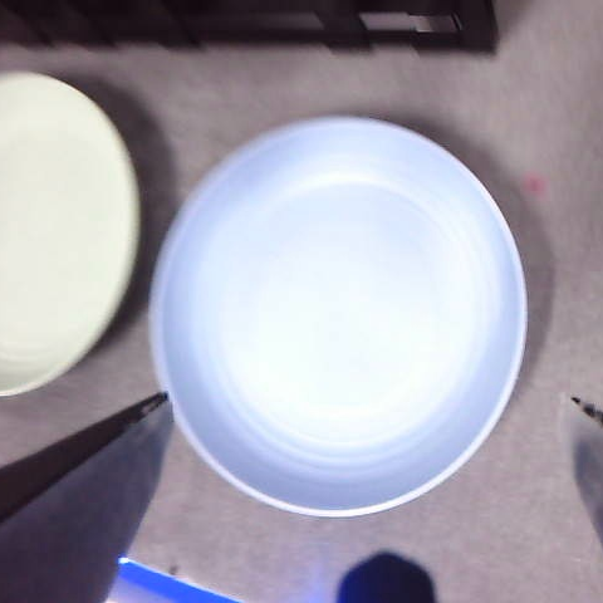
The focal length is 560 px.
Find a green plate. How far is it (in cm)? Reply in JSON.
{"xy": [35, 233], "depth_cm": 37.0}
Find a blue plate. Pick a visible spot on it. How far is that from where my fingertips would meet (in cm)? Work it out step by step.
Where the fingertips would meet: at (378, 409), depth ≈ 13.4 cm
Blue plate: at (338, 315), depth ≈ 30.9 cm
Ahead = object depth - fingertip depth = 30.9 - 13.4 = 17.5 cm
Right of the fingertips ≈ -2.2 cm
Down from the fingertips ≈ -1.7 cm
Total distance = √(ahead² + right² + down²) = √(17.5² + (-2.2)² + (-1.7)²) = 17.7 cm
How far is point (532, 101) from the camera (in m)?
0.286
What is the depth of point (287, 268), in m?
0.319
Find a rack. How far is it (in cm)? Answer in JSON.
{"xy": [280, 24], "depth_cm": 31.1}
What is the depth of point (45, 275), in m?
0.366
